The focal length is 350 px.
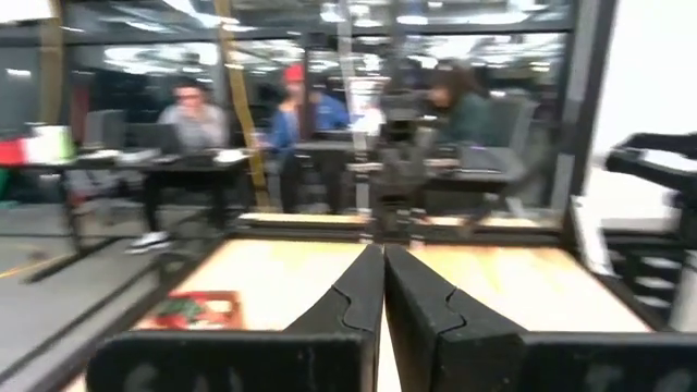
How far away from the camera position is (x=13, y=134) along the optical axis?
6.833ft

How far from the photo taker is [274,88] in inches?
137.32

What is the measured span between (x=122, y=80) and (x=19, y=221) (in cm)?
165.4

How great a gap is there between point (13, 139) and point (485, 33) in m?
3.545

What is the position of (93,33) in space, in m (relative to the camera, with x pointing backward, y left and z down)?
(-3.345, 2.479, -1.594)

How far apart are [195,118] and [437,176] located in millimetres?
2212

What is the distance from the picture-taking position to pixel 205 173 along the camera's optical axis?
2.206 metres

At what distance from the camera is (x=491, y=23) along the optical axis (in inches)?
122.76

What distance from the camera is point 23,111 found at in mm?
3469

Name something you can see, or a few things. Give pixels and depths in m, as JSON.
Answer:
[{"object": "box", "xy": [196, 310], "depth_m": 0.430}]

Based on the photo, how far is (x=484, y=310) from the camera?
0.211 feet

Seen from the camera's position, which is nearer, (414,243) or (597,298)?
(597,298)

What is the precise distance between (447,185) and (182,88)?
1973 millimetres

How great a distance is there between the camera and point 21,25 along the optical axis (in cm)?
328.1

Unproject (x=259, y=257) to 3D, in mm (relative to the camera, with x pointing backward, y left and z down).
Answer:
(-705, 184, 116)

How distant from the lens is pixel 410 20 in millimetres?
3190

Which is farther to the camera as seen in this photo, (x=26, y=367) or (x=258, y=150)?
(x=258, y=150)

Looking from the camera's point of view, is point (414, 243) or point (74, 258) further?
point (74, 258)
